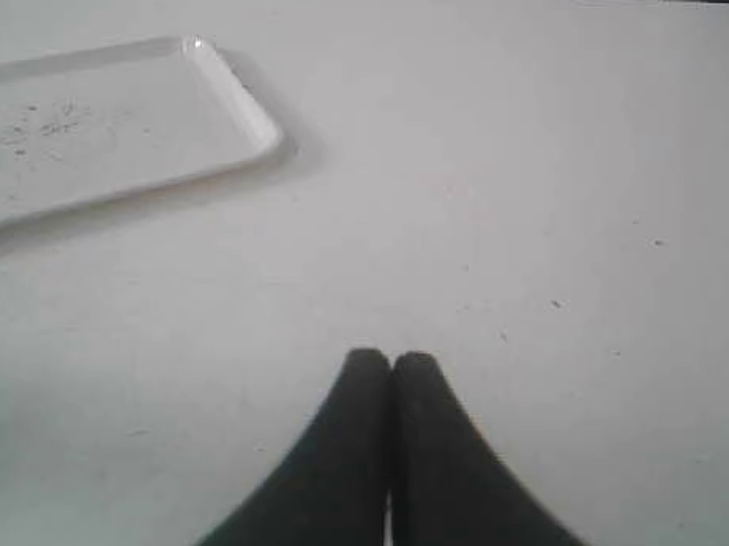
<question>I'm trying to figure out how much farther back the surface at x=644, y=136 is than the surface at x=46, y=365. Any idea in cm? Just the number.</question>
<answer>14.4</answer>
<question>How much depth separates the surface at x=144, y=354 from the surface at x=540, y=183 in cm? Just the number.</question>
<answer>10.0</answer>
<question>I'd like the distance from the camera to the surface at x=261, y=256. Give it in cm. Just the number.</question>
<answer>40.0</answer>
<question>What's the distance from my viewpoint to the surface at x=548, y=49 in cm? Just the number.</question>
<answer>58.9</answer>
<question>What distance is the surface at x=527, y=366 from the camera at in cm? Just the number.</question>
<answer>34.1</answer>
